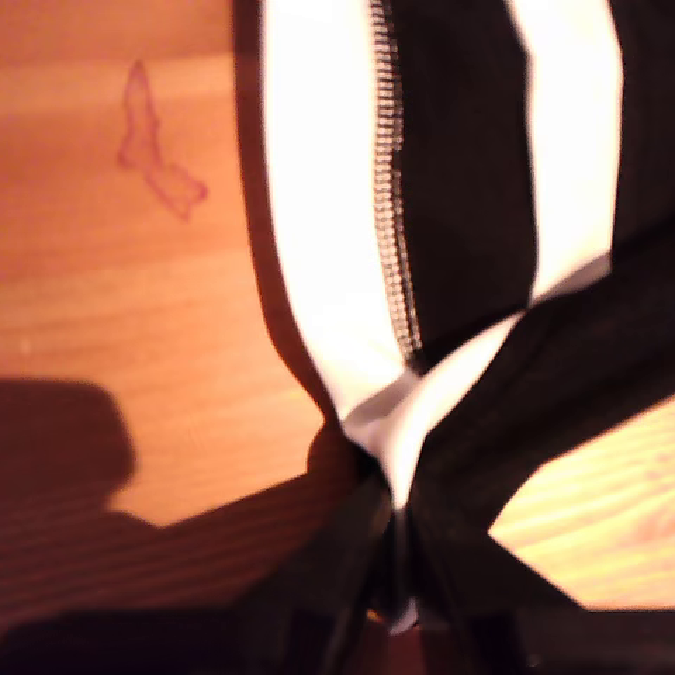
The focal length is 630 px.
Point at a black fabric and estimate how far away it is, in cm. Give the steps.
Location: (463, 158)
Endpoints: (402, 182), (529, 174)
Apparent size = √((529 − 402)² + (182 − 174)²) = 127 px
Real size ≈ 3.3 cm
Distance = focal length × real size ÷ apparent size = 630 × 3.3 ÷ 127 = 16.4 cm
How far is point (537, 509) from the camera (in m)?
0.151
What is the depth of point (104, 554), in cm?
13.7
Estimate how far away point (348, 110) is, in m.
0.151
